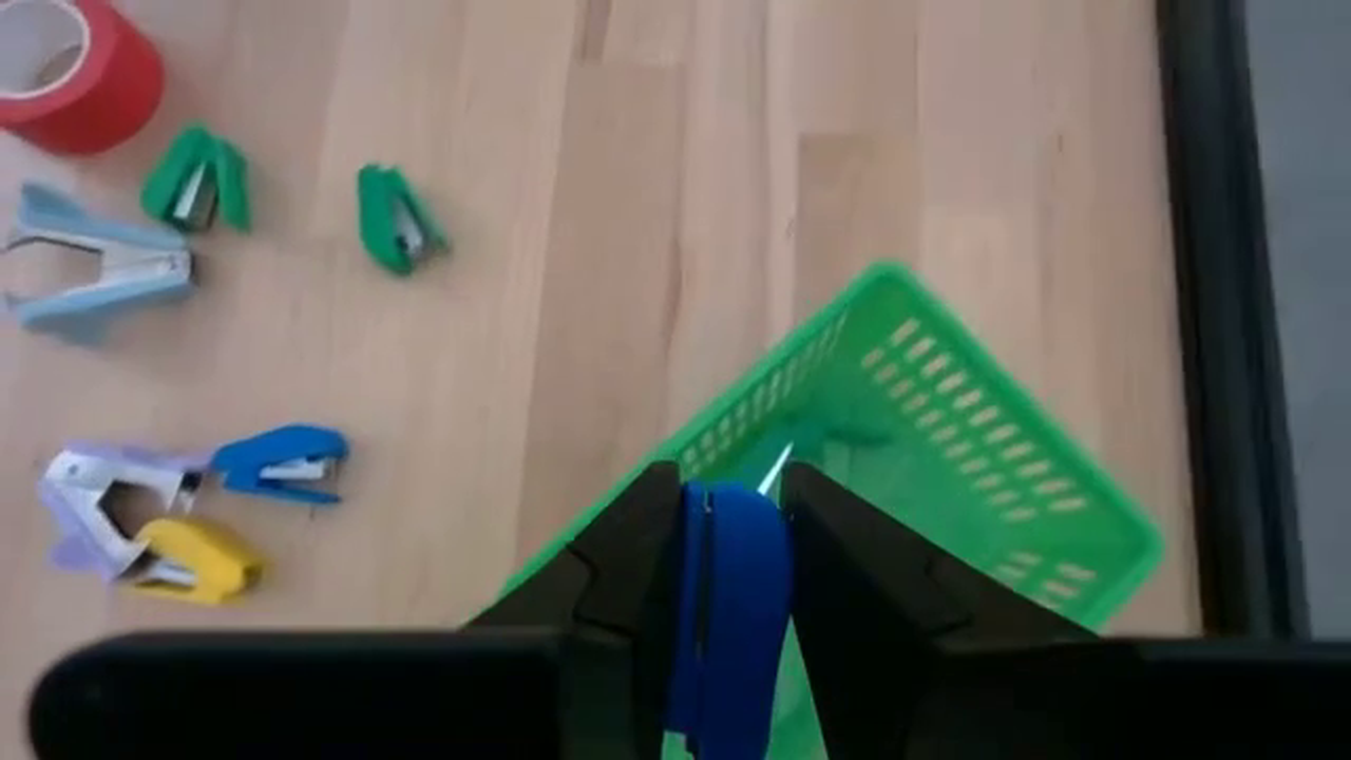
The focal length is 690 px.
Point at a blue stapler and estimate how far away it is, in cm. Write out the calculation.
Position in the image: (729, 602)
Edges: (679, 618), (786, 627)
Size in the image = √((786 − 679)² + (627 − 618)²) = 107 px
Physical size ≈ 1.3 cm
Distance = focal length × physical size / size in the image = 690 × 1.3 / 107 = 8.4 cm
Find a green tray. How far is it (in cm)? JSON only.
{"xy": [950, 452], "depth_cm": 23.6}
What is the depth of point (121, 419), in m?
0.249
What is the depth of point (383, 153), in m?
0.269
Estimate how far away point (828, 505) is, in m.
0.088
